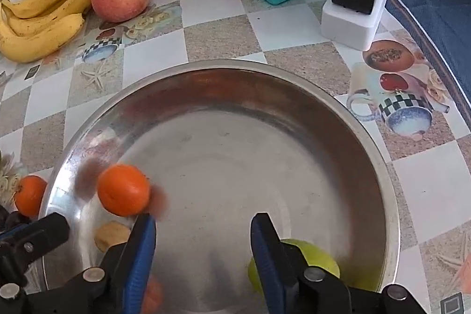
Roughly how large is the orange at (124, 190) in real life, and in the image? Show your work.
Real size ≈ 3.8 cm
Endpoints: (96, 190), (150, 190)
Apparent size = 150 − 96 = 54 px
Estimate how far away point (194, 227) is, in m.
0.189
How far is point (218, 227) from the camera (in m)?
0.185
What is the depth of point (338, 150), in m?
0.167
